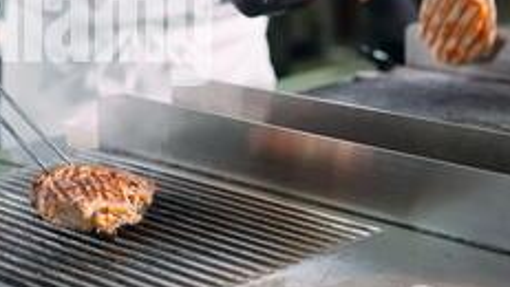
real length of the steak held by tongs near (91,197) (metres)	0.10
distance camera to the steak held by tongs near (91,197) (metres)	1.59
